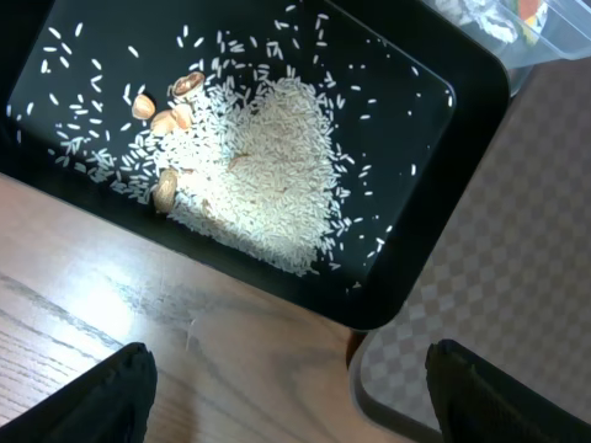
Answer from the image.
The 3D distance between the spot at pixel column 277, row 48 and the spot at pixel column 190, row 208 comes to 4 inches.
The range from the camera to the spot at pixel column 25, row 79 is 9 inches.
In this image, the depth of the spot at pixel column 171, row 94 is roughly 9 inches.
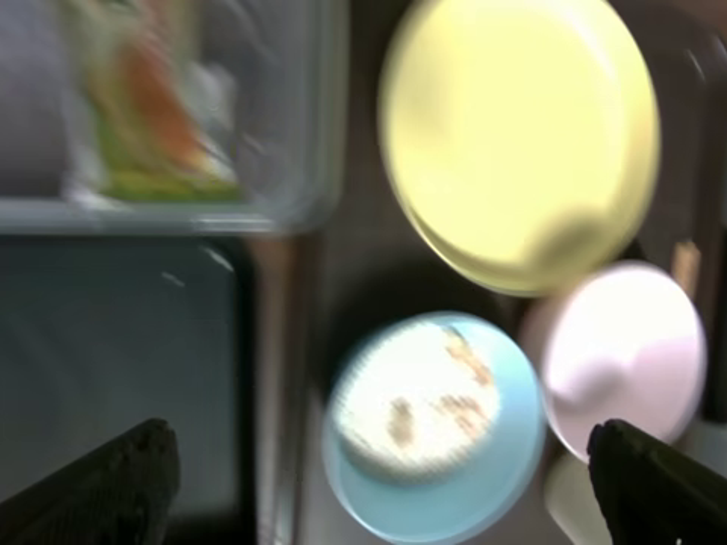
The 3D distance between the spot at pixel column 489, row 397 and the spot at pixel column 244, row 62 comes to 9 inches.
The range from the camera to the spot at pixel column 244, row 62 is 10 inches.
In this image, the depth of the spot at pixel column 647, row 209 is roughly 13 inches.
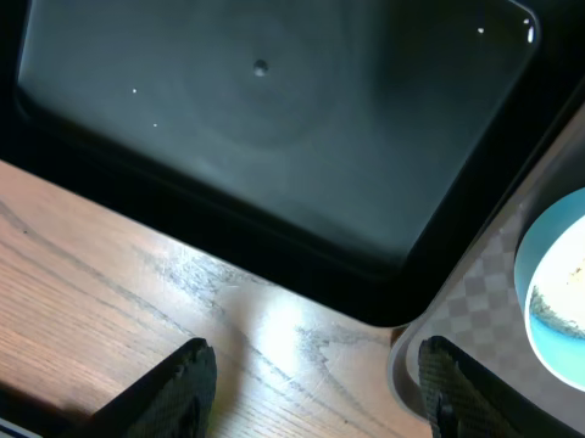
The 3D distance between the spot at pixel column 316, row 247 and the spot at pixel column 76, row 385 comes to 9 inches.
The range from the camera to the spot at pixel column 296, row 414 is 12 inches.
In this image, the depth of the spot at pixel column 330, row 276 is roughly 9 inches.
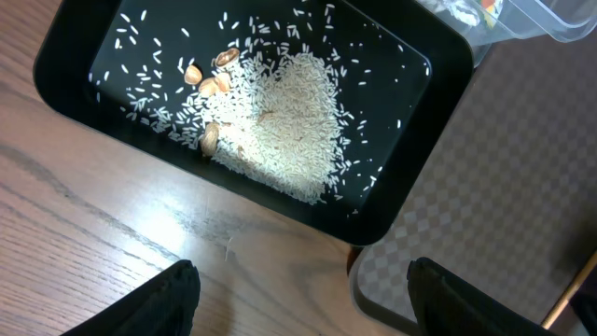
The 3D distance between the spot at pixel column 39, row 118 and the spot at pixel column 524, row 311 comes to 20 inches.
The range from the camera to the spot at pixel column 147, row 28 is 9 inches.
In this image, the depth of the spot at pixel column 247, row 68 is roughly 10 inches.
